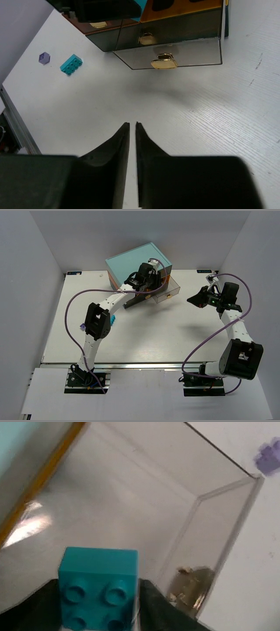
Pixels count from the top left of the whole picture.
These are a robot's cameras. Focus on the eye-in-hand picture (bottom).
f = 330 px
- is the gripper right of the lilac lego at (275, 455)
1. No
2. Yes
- 1.
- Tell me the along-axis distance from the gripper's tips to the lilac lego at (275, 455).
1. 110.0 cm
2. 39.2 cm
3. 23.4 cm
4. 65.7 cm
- 3.
